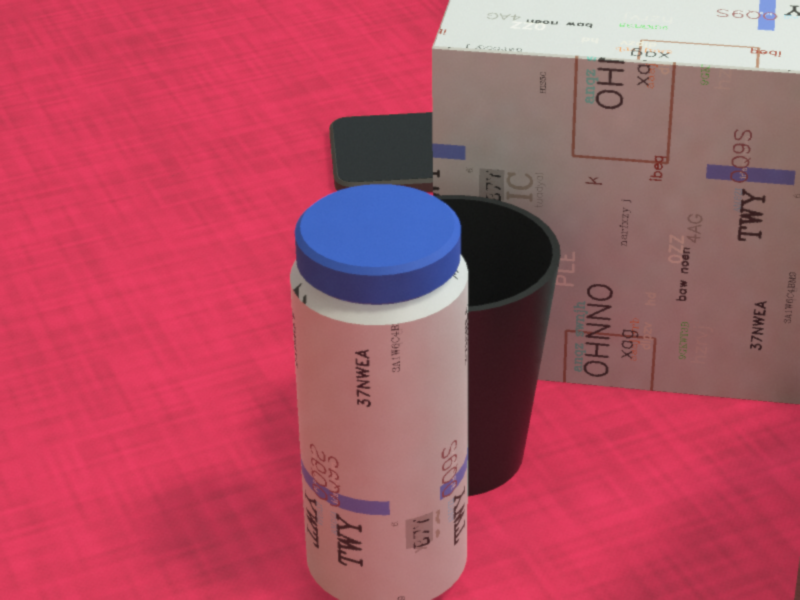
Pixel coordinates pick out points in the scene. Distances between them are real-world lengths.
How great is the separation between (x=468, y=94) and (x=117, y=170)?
0.28m

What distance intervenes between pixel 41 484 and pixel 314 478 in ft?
0.48

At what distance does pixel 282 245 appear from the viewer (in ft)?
3.03

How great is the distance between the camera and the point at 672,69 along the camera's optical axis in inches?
29.04

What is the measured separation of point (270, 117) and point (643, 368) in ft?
0.98

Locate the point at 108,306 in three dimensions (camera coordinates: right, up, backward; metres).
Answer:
(-0.133, -0.003, -0.885)

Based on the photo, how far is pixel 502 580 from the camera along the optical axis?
28.74 inches

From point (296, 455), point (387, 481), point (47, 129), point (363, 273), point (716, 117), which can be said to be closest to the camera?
point (363, 273)

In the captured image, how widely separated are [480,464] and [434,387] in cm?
10.7

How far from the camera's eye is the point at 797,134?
744 mm

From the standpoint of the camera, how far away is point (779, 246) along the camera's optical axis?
77.3 centimetres

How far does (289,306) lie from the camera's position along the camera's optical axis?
882 mm

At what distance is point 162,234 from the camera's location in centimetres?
93.4

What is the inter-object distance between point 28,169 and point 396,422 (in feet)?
1.28

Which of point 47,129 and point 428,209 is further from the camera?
point 47,129

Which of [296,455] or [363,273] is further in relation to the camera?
[296,455]

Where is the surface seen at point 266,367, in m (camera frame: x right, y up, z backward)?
(-0.058, -0.029, -0.844)

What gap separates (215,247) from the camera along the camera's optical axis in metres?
0.92

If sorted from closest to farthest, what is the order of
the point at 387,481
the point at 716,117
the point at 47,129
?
the point at 387,481 < the point at 716,117 < the point at 47,129

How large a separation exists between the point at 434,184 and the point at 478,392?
99 mm

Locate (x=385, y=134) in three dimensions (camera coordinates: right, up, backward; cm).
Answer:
(-0.7, 8.5, -99.4)

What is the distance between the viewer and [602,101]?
2.463ft

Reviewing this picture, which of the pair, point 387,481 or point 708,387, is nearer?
point 387,481
